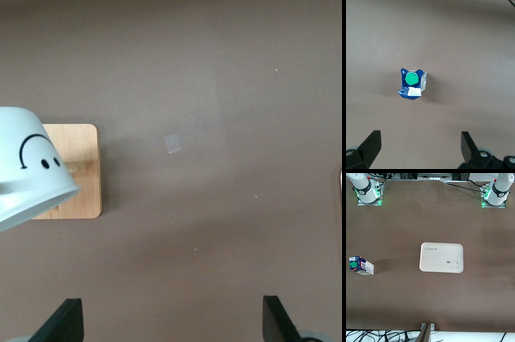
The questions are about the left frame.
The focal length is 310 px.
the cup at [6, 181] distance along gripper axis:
7.4 centimeters
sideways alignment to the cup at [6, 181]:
Left 13.4 centimeters
